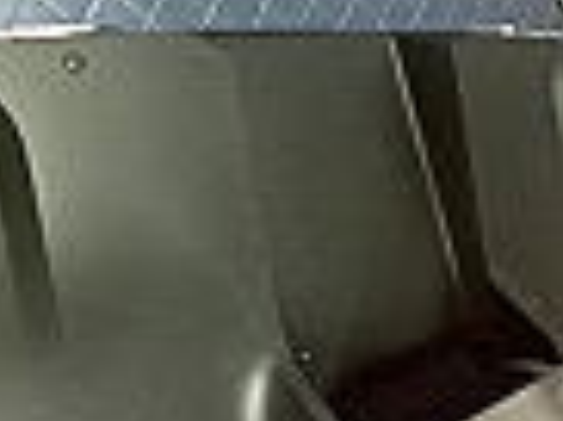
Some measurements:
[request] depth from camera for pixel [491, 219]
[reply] 17.2 inches.
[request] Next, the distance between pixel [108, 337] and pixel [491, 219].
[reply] 12.0 inches.
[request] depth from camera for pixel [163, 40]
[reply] 11.8 inches.
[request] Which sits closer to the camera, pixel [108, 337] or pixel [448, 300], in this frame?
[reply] Pixel [108, 337].
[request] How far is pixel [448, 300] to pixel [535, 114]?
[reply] 6.8 inches.
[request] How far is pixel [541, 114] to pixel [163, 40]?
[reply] 13.1 inches.
